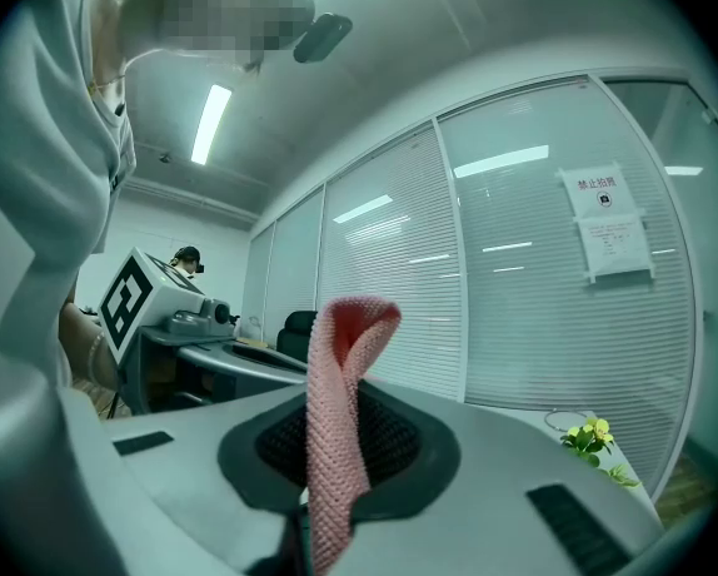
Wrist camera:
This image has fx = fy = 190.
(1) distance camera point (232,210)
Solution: about 2.418 metres
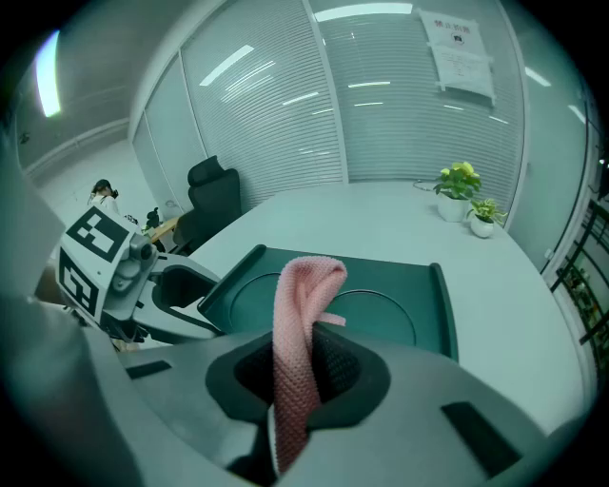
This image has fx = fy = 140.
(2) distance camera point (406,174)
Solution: about 0.597 metres
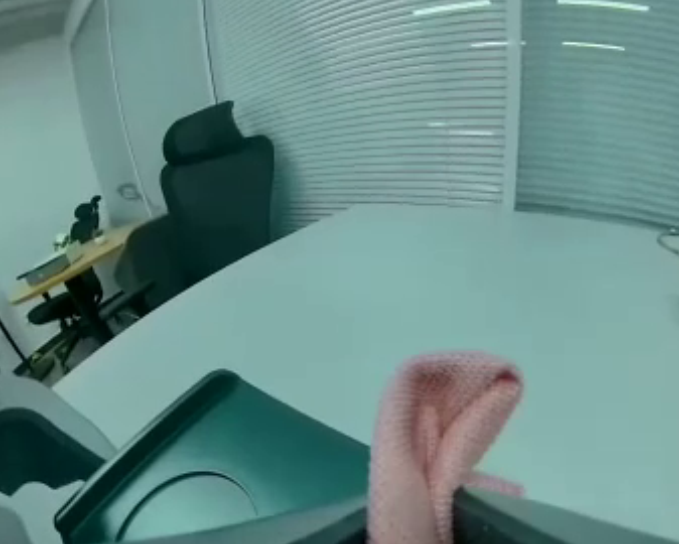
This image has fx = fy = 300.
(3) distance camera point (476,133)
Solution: about 0.649 metres
